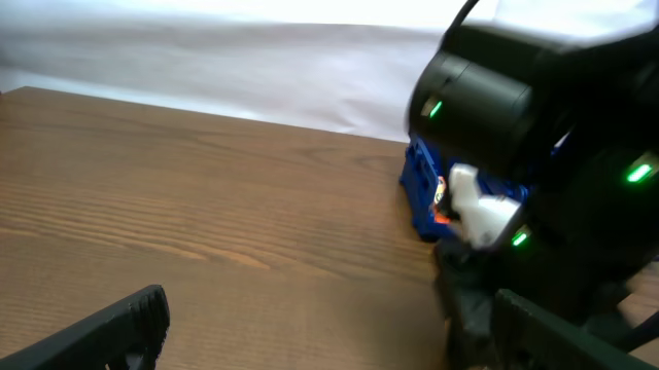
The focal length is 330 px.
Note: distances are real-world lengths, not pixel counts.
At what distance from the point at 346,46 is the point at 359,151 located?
16.9 cm

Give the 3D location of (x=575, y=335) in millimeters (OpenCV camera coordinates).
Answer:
(52, 31, 68)

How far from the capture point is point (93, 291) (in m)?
0.274

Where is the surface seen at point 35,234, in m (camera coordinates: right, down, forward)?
(-0.275, 0.047, 0.318)

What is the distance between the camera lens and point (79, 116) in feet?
1.752

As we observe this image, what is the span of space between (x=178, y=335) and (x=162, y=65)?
48.7 centimetres

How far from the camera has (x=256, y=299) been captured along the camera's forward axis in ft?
0.949

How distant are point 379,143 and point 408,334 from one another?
38.3cm

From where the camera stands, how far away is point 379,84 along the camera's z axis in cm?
55.5

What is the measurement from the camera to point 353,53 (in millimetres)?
534

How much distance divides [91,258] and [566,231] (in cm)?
35.8

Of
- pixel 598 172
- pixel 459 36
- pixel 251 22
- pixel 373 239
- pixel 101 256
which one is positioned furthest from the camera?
pixel 251 22

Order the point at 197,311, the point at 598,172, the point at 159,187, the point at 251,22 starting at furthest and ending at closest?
the point at 251,22 → the point at 159,187 → the point at 197,311 → the point at 598,172

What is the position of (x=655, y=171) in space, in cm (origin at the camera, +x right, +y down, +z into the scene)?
(11.7, -0.5, 11.6)

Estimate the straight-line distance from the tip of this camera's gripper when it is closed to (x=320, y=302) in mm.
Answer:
211

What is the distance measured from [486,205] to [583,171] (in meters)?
0.100

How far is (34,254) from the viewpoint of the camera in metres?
0.298

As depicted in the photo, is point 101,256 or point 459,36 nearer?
point 459,36

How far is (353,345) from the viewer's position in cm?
26.5

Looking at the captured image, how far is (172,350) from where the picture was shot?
0.243 m

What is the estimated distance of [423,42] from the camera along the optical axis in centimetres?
51.5

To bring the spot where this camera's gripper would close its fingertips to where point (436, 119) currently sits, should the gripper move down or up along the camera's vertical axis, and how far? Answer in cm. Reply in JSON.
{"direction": "up", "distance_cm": 6.8}

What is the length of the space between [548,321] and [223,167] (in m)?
0.437

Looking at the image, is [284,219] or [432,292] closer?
[432,292]

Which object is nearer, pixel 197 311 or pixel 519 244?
pixel 519 244

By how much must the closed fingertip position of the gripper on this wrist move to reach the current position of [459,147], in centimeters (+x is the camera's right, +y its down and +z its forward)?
(6.5, -5.4, 6.2)

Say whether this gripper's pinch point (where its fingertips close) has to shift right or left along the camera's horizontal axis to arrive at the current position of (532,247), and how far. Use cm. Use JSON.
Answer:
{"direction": "right", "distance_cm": 10.0}
